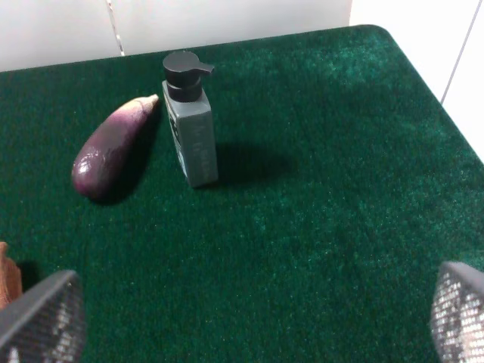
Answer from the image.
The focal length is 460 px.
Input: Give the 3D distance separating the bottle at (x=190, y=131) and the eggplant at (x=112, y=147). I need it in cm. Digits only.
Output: 10.2
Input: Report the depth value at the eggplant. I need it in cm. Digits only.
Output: 48.1
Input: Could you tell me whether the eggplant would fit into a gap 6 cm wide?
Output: Yep.
